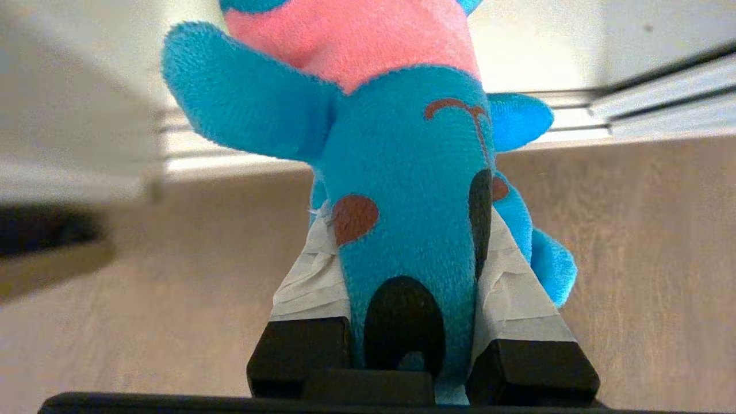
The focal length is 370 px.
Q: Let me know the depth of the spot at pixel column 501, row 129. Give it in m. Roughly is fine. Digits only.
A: 0.15
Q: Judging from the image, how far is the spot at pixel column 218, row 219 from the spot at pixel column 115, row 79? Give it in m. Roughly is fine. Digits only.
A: 0.29
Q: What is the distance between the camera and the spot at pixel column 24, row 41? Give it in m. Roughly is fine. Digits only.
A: 0.28
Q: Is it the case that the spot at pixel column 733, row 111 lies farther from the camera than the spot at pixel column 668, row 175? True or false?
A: False.
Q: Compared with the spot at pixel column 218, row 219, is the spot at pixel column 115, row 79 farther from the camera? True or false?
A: False.
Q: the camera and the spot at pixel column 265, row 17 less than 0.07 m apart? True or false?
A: False.
